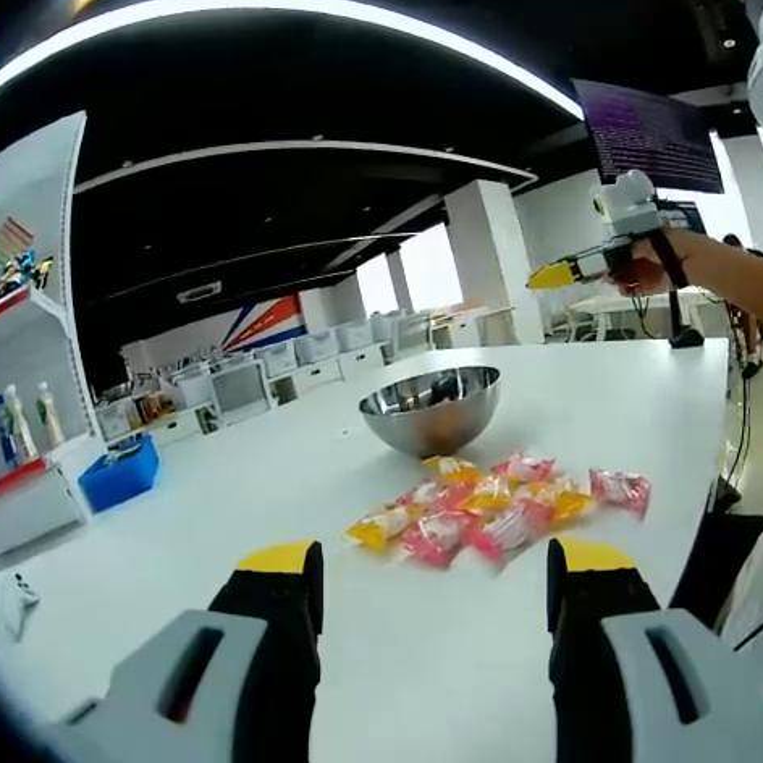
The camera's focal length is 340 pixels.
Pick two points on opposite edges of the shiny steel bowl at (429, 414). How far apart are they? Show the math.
Physical size ≈ 15.7 cm
Opposite edges: (372, 428), (497, 400)
Apparent size = √((497 − 372)² + (428 − 400)²) = 128 px
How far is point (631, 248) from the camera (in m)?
0.314
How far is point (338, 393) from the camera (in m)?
1.079
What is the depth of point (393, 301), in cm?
564.9
